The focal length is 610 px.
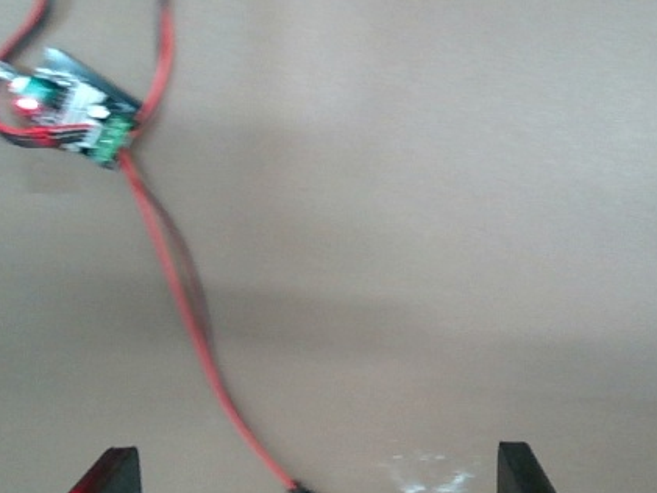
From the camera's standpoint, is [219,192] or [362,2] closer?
[362,2]

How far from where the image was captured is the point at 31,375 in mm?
315

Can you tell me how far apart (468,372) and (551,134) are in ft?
0.410

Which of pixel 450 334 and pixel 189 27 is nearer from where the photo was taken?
pixel 189 27

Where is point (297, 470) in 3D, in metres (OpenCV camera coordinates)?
(-0.016, 0.118, 0.322)

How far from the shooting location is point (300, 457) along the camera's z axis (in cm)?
32.1

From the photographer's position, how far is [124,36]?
10.94 inches

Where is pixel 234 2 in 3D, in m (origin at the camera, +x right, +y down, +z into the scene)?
(-0.042, -0.111, 0.273)

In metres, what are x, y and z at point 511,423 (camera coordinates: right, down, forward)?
(0.095, 0.092, 0.313)

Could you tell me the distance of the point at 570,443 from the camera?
12.37 inches

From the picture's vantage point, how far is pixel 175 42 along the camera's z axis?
0.912 feet

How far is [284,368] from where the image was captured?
1.018 ft

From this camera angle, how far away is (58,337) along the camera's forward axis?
311 mm

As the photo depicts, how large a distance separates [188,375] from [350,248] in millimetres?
105

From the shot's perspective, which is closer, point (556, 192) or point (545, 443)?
point (556, 192)

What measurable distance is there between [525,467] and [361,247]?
17.2 cm

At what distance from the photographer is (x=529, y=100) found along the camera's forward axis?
0.278 meters

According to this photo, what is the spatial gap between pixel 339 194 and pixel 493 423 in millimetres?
144

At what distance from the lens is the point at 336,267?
29.8 cm

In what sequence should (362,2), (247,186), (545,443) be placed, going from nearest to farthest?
(362,2) < (247,186) < (545,443)

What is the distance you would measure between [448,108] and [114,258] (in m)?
0.177

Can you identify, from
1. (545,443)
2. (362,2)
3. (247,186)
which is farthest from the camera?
(545,443)

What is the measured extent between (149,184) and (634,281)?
0.798 feet
